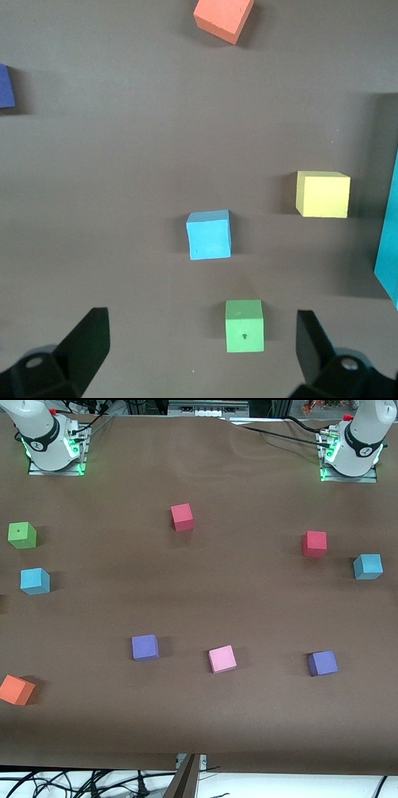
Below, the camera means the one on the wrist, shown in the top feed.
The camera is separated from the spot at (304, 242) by 52.1 centimetres.
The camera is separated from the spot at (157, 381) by 60.7 centimetres.
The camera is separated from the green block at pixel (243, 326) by 50.6 centimetres.
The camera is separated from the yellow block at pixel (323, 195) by 44.1 centimetres.
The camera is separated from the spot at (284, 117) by 48.2 centimetres.
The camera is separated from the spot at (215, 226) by 46.7 centimetres.
